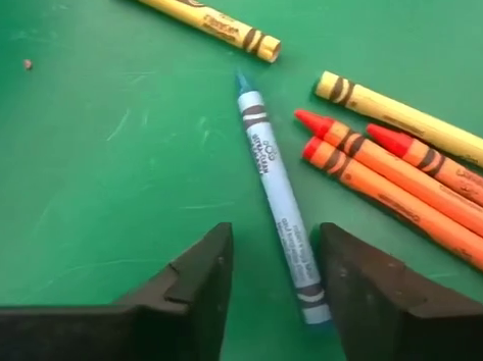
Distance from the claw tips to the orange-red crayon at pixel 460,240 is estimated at 5.5 cm.
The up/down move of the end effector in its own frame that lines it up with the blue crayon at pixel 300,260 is 0.3 cm down.
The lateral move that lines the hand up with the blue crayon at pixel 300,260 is 0.7 cm right.
